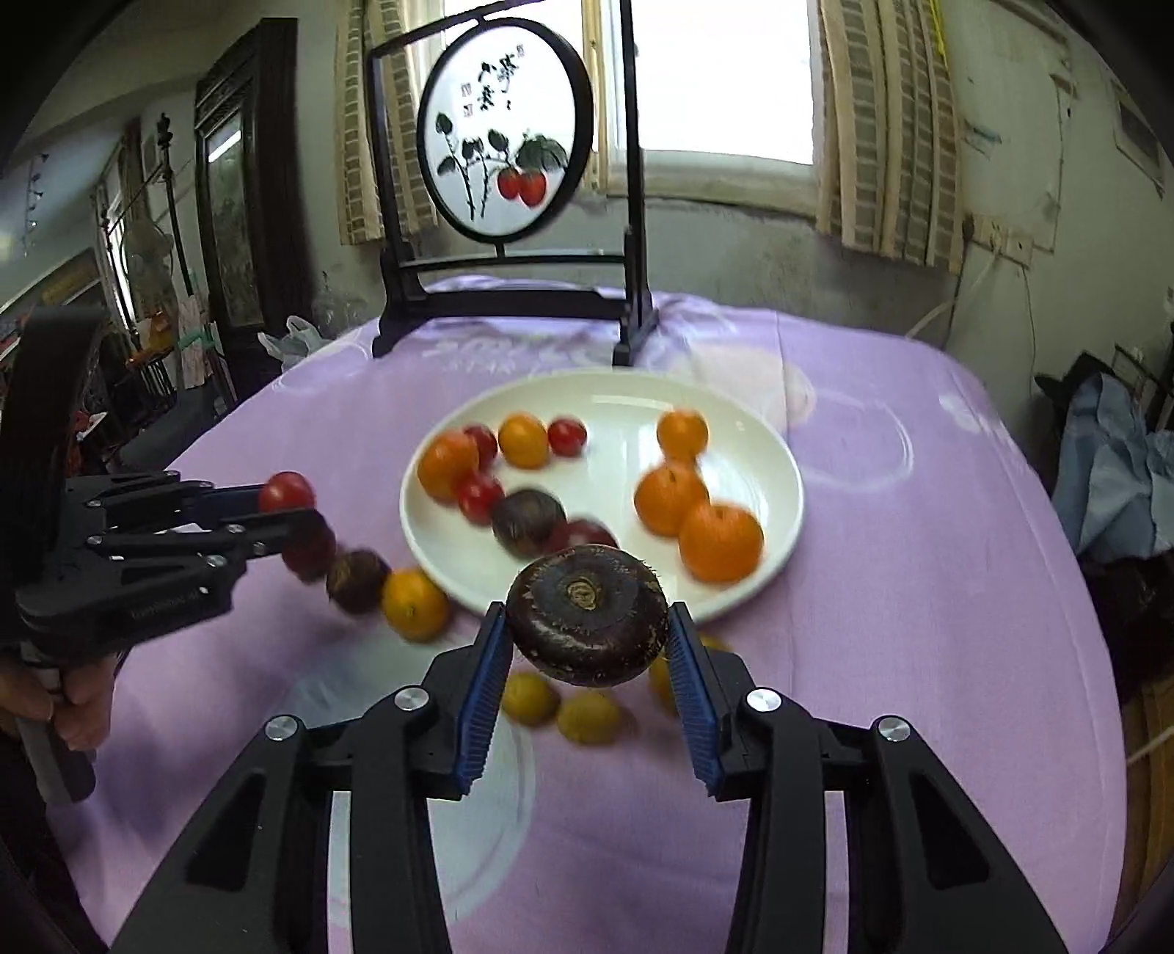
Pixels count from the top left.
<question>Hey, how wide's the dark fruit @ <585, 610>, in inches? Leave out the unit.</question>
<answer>1.6</answer>
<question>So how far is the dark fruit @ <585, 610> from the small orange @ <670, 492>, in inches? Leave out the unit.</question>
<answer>6.1</answer>
